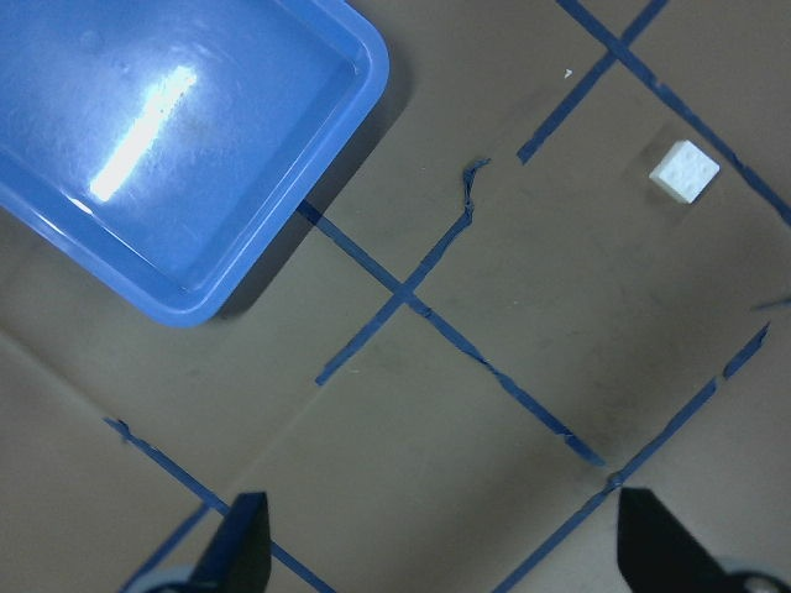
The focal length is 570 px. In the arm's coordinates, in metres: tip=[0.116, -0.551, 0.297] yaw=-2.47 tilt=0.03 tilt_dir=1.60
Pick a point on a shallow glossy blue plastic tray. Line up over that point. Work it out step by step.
Shallow glossy blue plastic tray: at (171, 126)
Spot straight below the gripper: (422, 325)
Gap right in the image ≈ -0.189 m
Gap up in the image ≈ 0.156 m
Image right, in the arm's axes = (cos(yaw), sin(yaw)) = (cos(-2.47), sin(-2.47)) = (-0.783, -0.622)
Image up, in the arm's axes = (-sin(yaw), cos(yaw)) = (0.622, -0.783)
Move = gap right × image right + gap up × image up = -0.189 × (-0.783, -0.622) + 0.156 × (0.622, -0.783) = (0.245, -0.005) m
Goal = tip + move = (0.116, -0.551) + (0.245, -0.005) = (0.361, -0.556) m
Length of the move = √(0.245² + (-0.005)²) = 0.245 m
Already lined up (within 0.02 m)? 0.245 ≥ 0.02, so no
